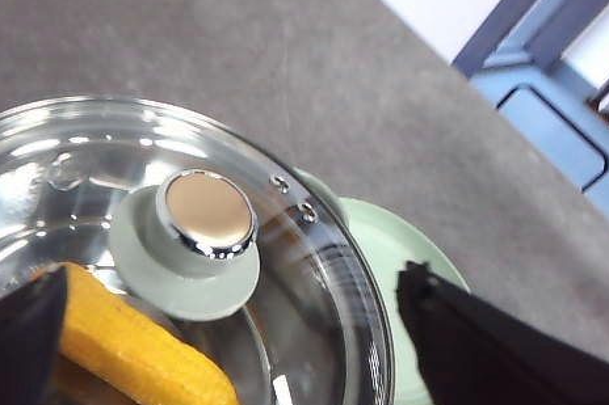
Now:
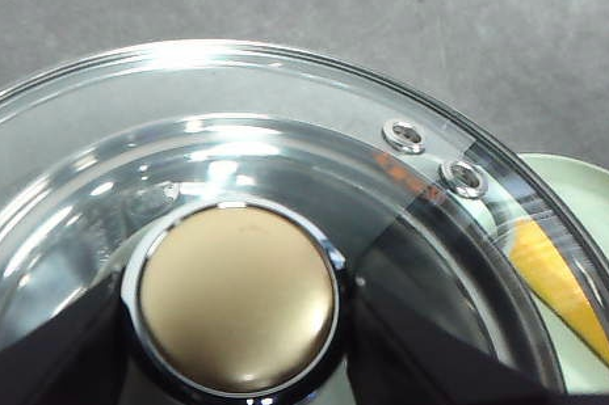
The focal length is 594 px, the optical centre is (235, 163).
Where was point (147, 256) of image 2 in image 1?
moved
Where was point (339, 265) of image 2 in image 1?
moved
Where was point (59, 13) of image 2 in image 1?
out of view
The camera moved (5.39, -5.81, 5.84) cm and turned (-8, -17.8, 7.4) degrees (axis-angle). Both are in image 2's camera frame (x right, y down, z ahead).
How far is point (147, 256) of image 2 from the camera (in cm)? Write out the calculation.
Match in image 1: it moved, so can't triangulate
Estimated depth ≈ 11.3 cm
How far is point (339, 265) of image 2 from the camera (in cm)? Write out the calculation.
Match in image 1: it moved, so can't triangulate
Estimated depth ≈ 11.6 cm
